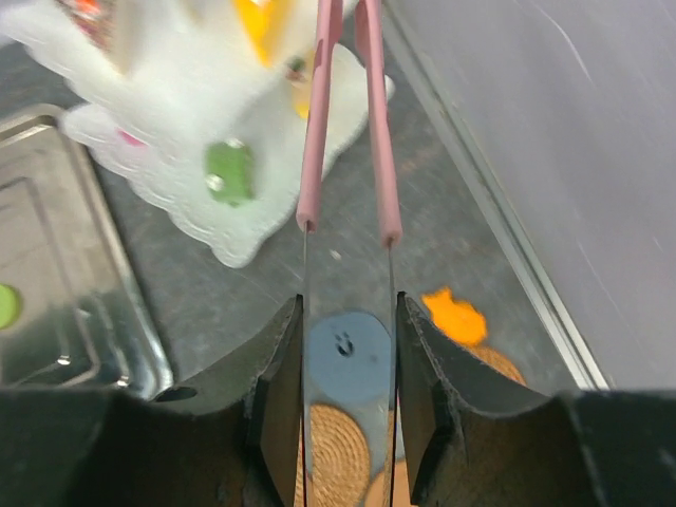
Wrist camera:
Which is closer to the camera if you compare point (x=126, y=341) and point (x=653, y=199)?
In the depth comparison of point (x=126, y=341) and point (x=653, y=199), the closer one is point (x=653, y=199).

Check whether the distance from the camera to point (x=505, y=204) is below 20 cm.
no

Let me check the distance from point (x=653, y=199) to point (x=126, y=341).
The vector from point (x=653, y=199) to point (x=126, y=341) has a length of 44.6 cm.

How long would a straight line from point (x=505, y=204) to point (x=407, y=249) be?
Point (x=407, y=249) lies at a distance from point (x=505, y=204) of about 10.9 cm.

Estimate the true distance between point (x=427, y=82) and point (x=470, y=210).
Point (x=427, y=82) and point (x=470, y=210) are 15.0 cm apart.

